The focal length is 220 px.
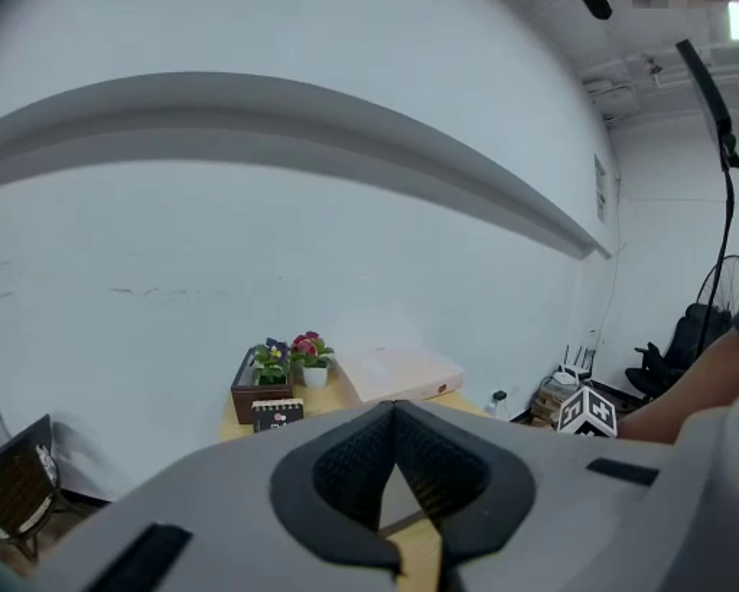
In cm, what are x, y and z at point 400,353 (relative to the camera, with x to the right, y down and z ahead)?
(10.0, 18.8, 69.7)

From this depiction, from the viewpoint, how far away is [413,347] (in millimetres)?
749

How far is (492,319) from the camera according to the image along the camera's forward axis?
950mm

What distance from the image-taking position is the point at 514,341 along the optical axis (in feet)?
3.50

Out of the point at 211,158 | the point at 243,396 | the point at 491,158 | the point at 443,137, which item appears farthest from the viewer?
the point at 491,158

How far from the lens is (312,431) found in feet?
0.27

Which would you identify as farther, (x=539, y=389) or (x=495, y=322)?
(x=539, y=389)

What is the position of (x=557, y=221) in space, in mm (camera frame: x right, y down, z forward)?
(1111, -453, 990)

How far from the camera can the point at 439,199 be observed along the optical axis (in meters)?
0.72

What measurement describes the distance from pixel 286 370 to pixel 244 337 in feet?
0.65

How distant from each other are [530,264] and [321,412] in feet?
4.00

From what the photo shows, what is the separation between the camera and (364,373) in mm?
555

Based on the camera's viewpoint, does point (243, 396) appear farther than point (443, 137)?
No

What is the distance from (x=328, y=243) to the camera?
2.000 ft

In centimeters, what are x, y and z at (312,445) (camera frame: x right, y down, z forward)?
(-2.2, 5.4, 7.0)

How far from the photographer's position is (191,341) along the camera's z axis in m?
0.51

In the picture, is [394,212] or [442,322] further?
[442,322]

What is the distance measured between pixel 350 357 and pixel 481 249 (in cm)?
68.3

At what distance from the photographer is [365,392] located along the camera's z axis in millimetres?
477

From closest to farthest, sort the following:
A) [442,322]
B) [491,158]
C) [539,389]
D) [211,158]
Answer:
[211,158], [491,158], [442,322], [539,389]

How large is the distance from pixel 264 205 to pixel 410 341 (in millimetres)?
637

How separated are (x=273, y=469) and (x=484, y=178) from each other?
0.97 meters

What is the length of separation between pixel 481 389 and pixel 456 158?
3.577 ft
